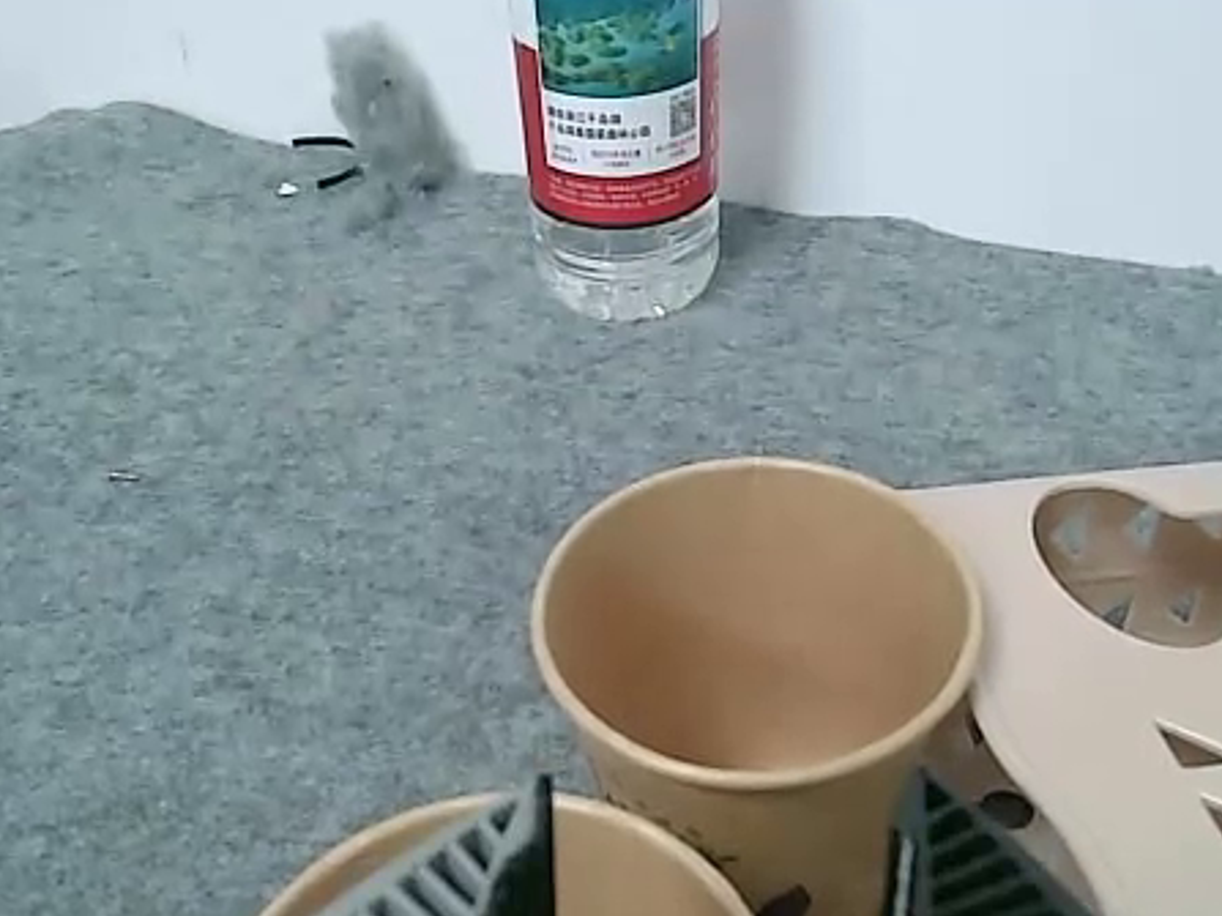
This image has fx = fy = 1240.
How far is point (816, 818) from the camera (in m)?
0.172
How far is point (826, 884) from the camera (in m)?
0.189
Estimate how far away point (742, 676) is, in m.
0.235
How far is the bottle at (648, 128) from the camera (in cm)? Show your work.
True size: about 5.5 cm
Edge pixels: (523, 132), (717, 127)
Size in the image = sqrt((717 - 523)^2 + (132 - 127)^2) = 194 px
Distance from the camera = focal length * true size / size in the image = 1240 * 5.5 / 194 = 35.2 cm
